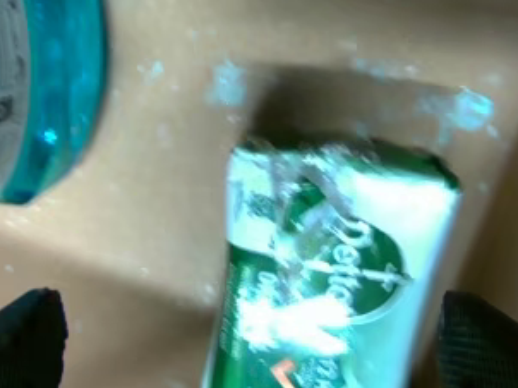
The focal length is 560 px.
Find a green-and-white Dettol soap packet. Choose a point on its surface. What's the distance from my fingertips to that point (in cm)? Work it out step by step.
Where the fingertips would meet: at (240, 322), depth ≈ 9.5 cm
Green-and-white Dettol soap packet: at (340, 205), depth ≈ 13.6 cm
Forward = object depth − fingertip depth = 13.6 − 9.5 = 4.1 cm
Right of the fingertips ≈ 2.4 cm
Down from the fingertips ≈ -1.4 cm
Distance = √(forward² + right² + down²) = √(4.1² + 2.4² + (-1.4)²) = 5.0 cm
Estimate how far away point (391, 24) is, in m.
0.151
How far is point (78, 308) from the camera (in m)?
0.190
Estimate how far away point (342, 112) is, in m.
0.159
